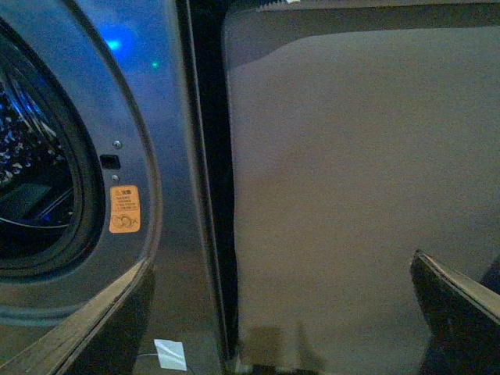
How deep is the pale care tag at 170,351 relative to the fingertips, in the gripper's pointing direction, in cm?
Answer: Approx. 20.3 cm
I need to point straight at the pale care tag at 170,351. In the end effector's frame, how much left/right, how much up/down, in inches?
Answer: 5.0 in to the left / 14.5 in down
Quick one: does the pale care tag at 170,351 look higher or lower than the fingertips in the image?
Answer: Lower
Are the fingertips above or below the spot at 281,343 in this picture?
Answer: Above
